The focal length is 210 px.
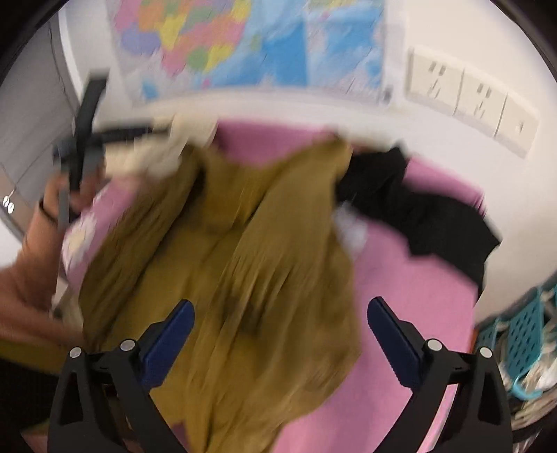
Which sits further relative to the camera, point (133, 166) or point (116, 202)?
point (116, 202)

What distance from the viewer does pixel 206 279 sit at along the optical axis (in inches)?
10.70

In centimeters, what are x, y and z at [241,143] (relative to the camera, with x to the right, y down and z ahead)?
(-9.6, -24.4, 49.8)

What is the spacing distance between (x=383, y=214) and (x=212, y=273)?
10.91 inches

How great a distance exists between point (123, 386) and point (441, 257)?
383mm

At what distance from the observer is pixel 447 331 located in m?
0.21

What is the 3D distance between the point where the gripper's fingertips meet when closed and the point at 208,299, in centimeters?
15.8

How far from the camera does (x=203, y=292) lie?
25.9 centimetres

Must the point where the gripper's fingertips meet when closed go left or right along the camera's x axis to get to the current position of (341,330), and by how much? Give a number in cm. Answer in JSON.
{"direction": "right", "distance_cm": 6.7}

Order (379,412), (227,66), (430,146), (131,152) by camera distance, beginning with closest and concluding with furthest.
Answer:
(379,412), (430,146), (227,66), (131,152)

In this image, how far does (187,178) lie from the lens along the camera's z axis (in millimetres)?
367

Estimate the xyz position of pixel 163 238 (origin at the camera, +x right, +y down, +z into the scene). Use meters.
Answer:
(-0.197, -0.003, 0.327)

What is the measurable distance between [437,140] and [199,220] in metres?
0.44

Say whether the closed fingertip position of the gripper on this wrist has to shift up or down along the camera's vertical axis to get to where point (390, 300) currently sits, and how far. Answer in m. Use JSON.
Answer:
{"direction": "down", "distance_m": 0.047}

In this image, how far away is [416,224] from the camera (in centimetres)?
28.6

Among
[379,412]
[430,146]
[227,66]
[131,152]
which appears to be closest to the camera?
[379,412]

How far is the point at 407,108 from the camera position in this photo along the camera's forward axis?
26.6 centimetres

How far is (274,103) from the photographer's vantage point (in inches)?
15.48

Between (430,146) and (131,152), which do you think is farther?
(131,152)

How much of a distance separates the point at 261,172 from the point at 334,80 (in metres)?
0.22

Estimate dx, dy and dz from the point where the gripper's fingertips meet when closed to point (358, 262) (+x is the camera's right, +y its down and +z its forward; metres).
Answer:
(0.116, -0.004, 0.174)

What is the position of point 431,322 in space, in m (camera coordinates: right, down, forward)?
(0.214, 0.116, 0.230)

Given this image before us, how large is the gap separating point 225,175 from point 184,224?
0.360 ft

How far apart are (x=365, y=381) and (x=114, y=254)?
440 millimetres

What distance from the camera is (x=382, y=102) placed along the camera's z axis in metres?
0.28

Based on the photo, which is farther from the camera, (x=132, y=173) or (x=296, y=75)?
(x=132, y=173)

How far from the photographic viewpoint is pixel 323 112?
1.184 ft
